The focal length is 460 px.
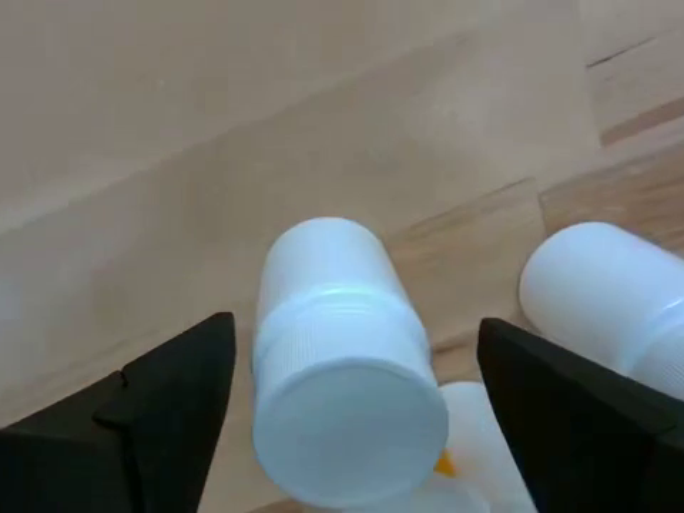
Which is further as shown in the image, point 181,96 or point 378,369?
point 181,96

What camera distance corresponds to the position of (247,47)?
0.400 ft

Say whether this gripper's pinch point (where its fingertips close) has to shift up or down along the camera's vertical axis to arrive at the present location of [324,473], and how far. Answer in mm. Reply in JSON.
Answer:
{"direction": "down", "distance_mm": 21}

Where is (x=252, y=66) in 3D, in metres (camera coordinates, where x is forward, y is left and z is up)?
(0.124, 0.024, 0.051)

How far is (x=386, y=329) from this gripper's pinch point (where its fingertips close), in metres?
0.022

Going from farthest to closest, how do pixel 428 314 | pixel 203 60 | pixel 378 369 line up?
pixel 428 314 > pixel 203 60 > pixel 378 369

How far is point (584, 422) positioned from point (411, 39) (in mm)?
101

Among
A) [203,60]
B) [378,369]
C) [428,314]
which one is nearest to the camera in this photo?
[378,369]

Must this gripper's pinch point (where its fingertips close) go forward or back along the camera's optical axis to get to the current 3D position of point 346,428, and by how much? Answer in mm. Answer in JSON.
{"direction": "back", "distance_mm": 26}

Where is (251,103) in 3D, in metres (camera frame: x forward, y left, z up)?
(0.127, 0.025, 0.042)

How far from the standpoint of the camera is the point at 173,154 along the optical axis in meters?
0.130

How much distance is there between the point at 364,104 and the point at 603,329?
0.085 m

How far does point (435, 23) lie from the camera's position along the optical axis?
12.4cm

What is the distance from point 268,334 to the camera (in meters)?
0.090

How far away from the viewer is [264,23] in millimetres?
120

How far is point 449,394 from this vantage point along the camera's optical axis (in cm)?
16.3

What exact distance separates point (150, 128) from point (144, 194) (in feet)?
0.063

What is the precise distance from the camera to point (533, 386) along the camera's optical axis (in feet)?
0.282

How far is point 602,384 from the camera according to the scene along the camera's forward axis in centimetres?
7.4

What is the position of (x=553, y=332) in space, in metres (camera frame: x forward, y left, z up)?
(0.138, -0.062, -0.022)

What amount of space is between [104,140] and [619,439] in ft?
0.444

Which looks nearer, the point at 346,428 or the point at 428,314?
the point at 346,428

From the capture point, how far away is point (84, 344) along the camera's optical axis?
14.9 cm

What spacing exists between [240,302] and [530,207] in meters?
0.097

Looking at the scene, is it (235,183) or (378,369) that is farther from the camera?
(235,183)

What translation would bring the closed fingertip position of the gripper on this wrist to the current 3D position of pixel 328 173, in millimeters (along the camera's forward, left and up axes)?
(27, 10, 45)

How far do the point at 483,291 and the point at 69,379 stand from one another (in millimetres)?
144
